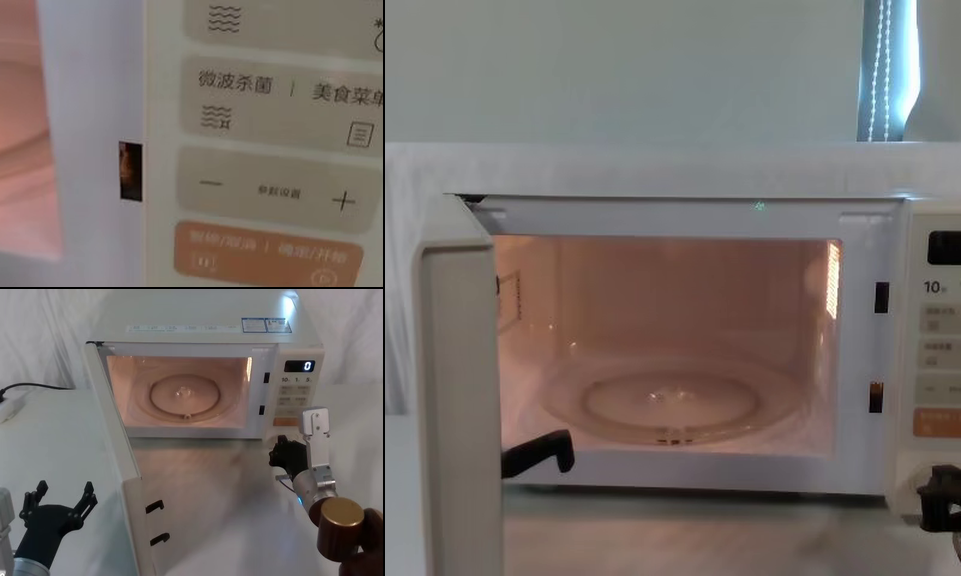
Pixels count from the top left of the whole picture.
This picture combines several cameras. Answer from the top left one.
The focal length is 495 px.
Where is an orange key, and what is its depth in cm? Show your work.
Pixel: (268, 261)
Edge pixels: (175, 247), (359, 273)
Apparent size = √((359 − 175)² + (273 − 247)²) = 186 px
Physical size ≈ 5.8 cm
Distance = focal length × physical size ÷ apparent size = 495 × 5.8 ÷ 186 = 15.4 cm
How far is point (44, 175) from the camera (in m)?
0.27
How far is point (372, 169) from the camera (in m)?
0.13
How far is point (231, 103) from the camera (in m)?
0.13
